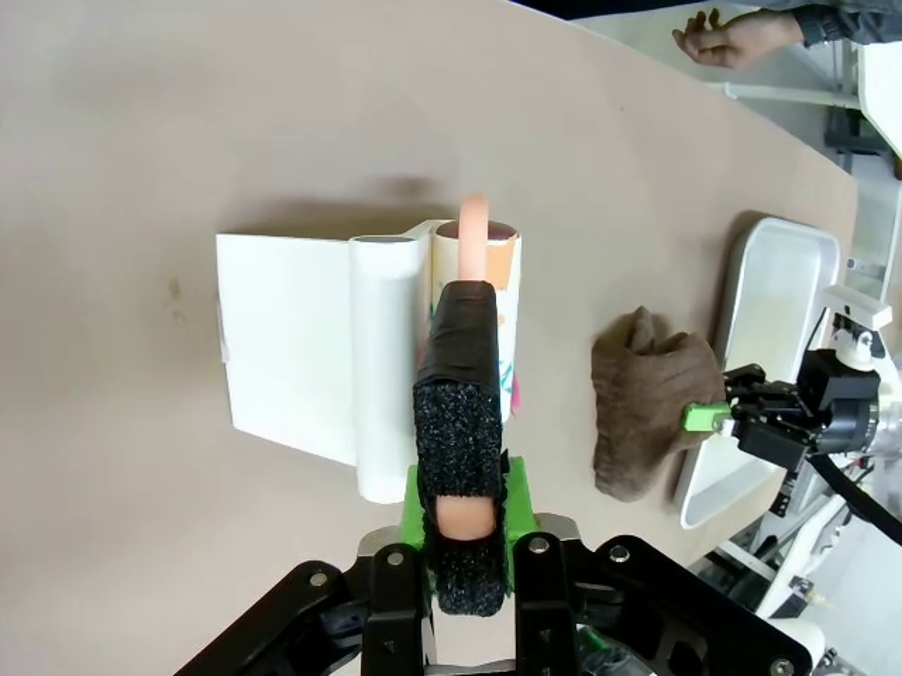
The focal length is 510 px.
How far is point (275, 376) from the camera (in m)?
0.229
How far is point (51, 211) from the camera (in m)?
0.170
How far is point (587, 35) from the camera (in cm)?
27.8
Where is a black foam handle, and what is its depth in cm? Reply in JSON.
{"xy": [461, 345], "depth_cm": 13.1}
